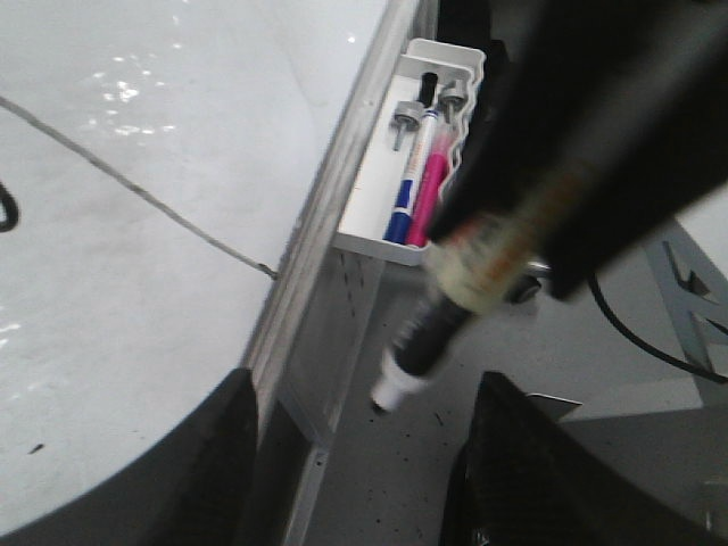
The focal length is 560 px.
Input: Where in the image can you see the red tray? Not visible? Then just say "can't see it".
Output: can't see it
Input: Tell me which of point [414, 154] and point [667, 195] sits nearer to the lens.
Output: Point [667, 195]
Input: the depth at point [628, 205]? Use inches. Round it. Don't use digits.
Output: Four inches
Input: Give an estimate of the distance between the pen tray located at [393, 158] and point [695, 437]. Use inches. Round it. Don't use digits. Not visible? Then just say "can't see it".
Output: Fourteen inches
